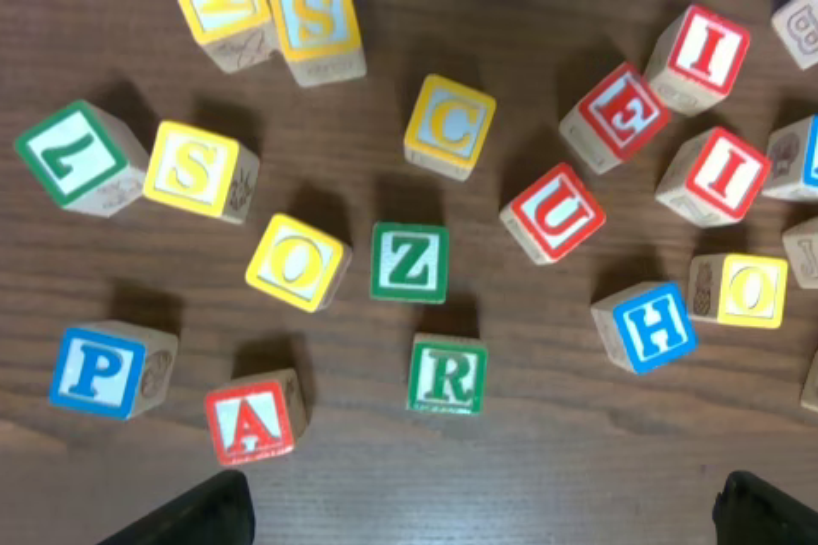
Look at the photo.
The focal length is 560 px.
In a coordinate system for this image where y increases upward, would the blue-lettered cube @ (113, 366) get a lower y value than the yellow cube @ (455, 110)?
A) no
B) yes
B)
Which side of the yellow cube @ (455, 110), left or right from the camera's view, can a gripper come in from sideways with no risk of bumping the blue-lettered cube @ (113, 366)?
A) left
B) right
B)
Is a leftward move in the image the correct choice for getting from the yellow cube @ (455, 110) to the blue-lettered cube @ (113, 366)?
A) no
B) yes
B)
